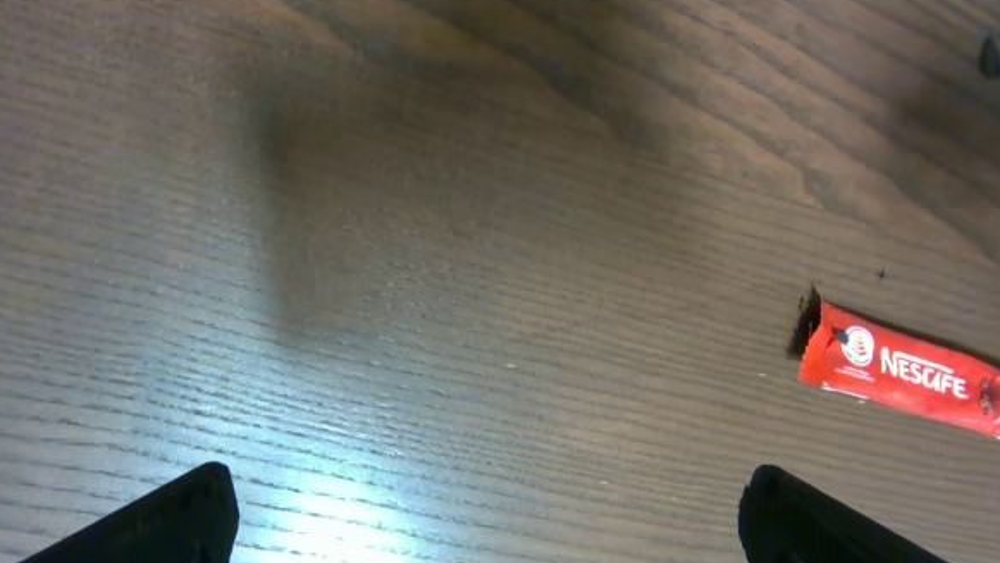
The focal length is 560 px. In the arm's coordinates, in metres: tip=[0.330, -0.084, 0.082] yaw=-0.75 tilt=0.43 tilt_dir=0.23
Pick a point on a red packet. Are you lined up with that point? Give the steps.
Red packet: at (864, 360)
Spot straight below the gripper: (412, 370)
Gap right in the picture: about 0.180 m
Gap up in the picture: about -0.003 m
Picture right, in the arm's axes = (cos(yaw), sin(yaw)) = (cos(-0.75), sin(-0.75)) = (0.732, -0.682)
Picture up, in the arm's axes = (-sin(yaw), cos(yaw)) = (0.682, 0.732)
Move = gap right * picture right + gap up * picture up = 0.180 * (0.732, -0.682) + (-0.003) * (0.682, 0.732) = (0.130, -0.125) m
Goal = tip + move = (0.330, -0.084) + (0.130, -0.125) = (0.460, -0.209) m
Length of the move = sqrt(0.130^2 + (-0.125)^2) = 0.180 m
Lined up (within 0.02 m)? 0.180 >= 0.02, so no
